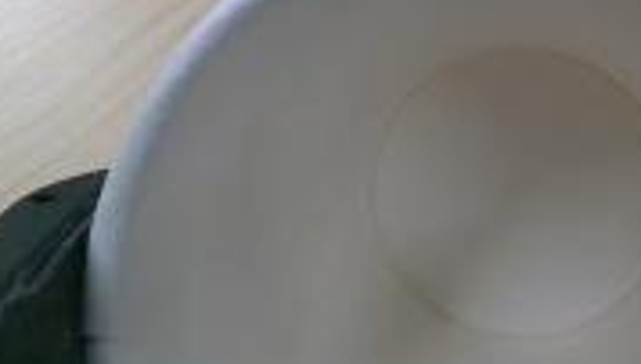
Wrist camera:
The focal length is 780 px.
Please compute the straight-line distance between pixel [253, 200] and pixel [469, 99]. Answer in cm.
Somewhere around 3.2 centimetres.
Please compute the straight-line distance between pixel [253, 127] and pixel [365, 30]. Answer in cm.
Somewhere around 1.5 centimetres.
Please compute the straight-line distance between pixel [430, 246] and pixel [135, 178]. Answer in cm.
Somewhere around 5.1 centimetres.
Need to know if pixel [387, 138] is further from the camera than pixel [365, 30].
Yes.
